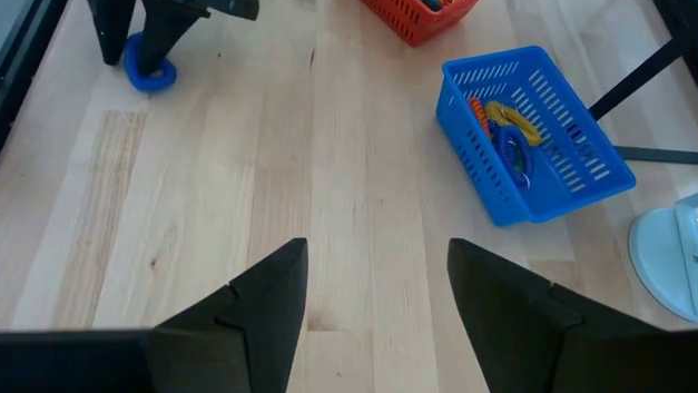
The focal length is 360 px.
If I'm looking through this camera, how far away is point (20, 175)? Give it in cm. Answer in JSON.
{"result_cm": 26.6}

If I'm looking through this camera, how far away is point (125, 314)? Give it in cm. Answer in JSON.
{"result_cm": 24.1}

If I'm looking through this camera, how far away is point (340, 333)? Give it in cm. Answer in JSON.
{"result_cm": 26.0}

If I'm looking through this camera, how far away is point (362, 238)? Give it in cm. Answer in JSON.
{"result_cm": 29.2}

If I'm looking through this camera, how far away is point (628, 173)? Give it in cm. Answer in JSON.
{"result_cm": 29.2}

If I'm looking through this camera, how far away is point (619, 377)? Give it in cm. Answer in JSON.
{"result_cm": 4.9}

